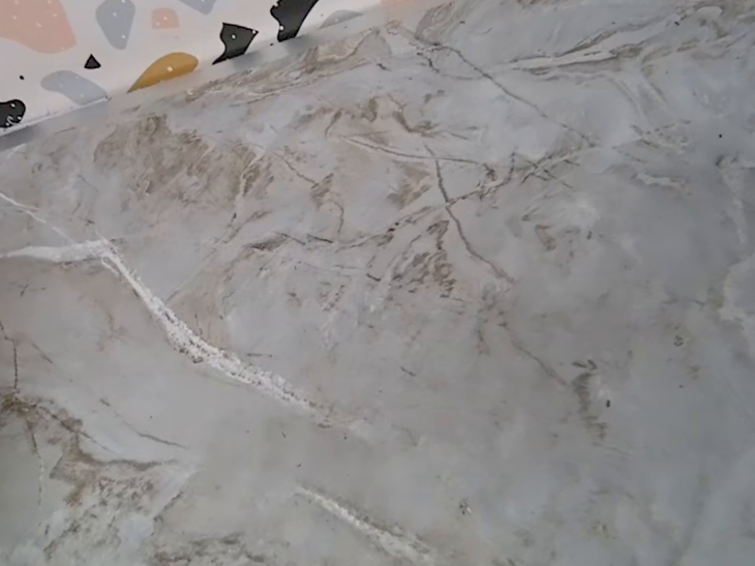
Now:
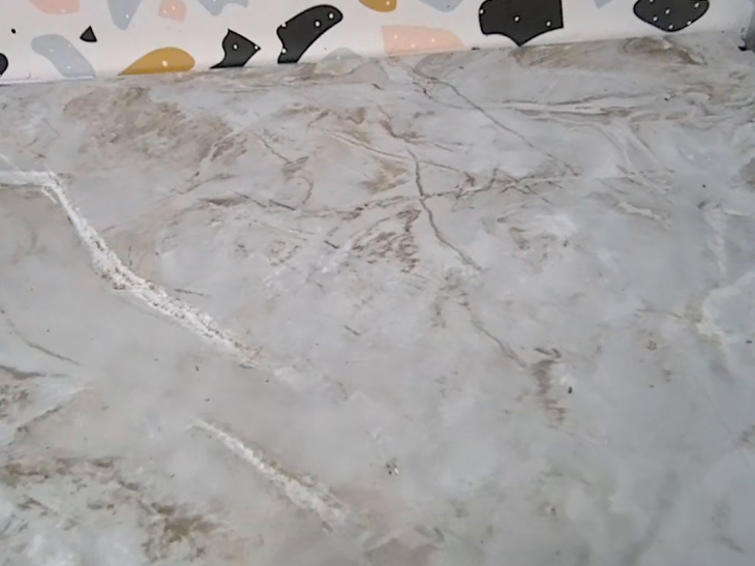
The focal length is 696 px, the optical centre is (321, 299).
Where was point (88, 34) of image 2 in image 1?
[91, 62]
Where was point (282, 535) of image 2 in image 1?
out of view
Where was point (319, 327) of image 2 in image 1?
[378, 372]
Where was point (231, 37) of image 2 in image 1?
[227, 29]
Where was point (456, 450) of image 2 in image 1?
[516, 481]
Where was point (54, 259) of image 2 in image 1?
[134, 338]
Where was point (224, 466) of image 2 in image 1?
[327, 527]
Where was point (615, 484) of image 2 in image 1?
[655, 494]
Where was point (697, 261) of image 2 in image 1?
[717, 233]
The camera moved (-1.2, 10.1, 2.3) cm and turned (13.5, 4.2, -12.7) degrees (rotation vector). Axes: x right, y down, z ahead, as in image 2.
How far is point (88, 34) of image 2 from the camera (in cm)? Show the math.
In image 1: (91, 62)
Lens distortion: small, but non-square pixels can throw off triangulation
Depth ≈ 50.4 cm
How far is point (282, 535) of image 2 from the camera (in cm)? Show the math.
In image 1: out of view, so can't triangulate
Depth ≈ 23.1 cm
